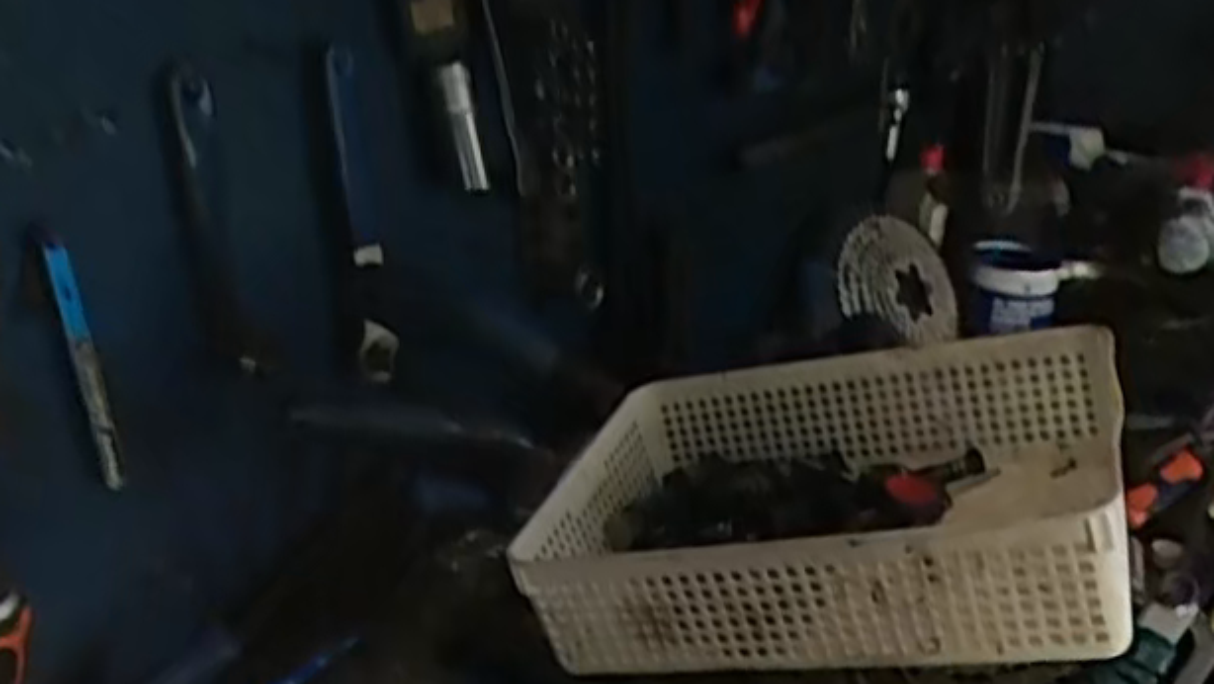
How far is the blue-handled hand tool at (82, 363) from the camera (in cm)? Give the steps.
Edges: (50, 237), (121, 489)
Physical span across the line of sight ≈ 12.3 cm
Span in pixels = √((121 - 50)² + (489 - 237)²) = 262 px
Focal length ≈ 1170 px
Distance = focal length · physical span / span in pixels = 1170 · 12.3 / 262 = 54.9 cm
